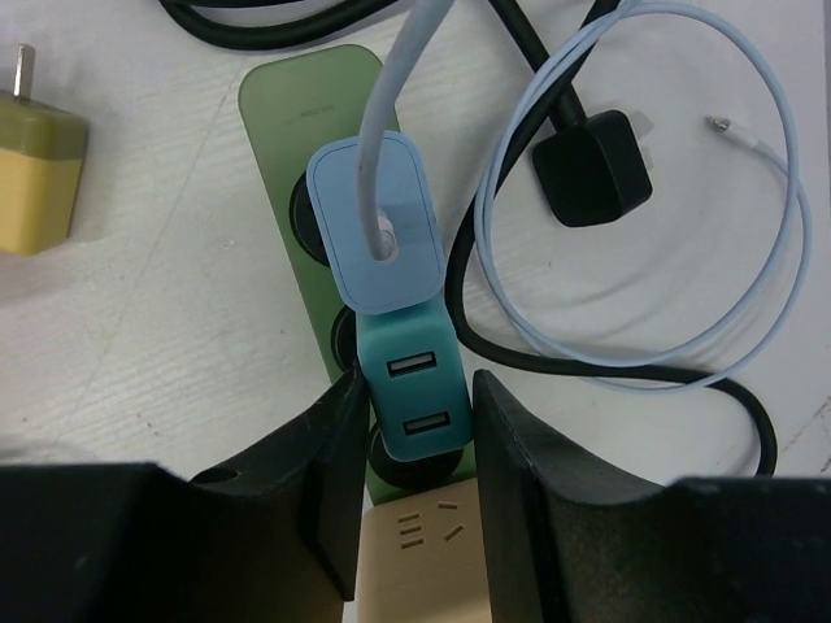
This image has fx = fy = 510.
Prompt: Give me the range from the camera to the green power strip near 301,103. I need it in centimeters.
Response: about 15.2 cm

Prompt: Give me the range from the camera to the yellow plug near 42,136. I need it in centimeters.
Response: about 14.7 cm

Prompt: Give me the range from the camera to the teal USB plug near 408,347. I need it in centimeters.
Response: about 12.8 cm

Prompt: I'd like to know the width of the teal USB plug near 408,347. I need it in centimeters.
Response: about 2.4 cm

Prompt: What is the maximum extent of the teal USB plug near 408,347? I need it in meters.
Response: about 0.040 m

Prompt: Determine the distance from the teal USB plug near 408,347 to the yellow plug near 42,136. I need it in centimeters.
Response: about 12.5 cm

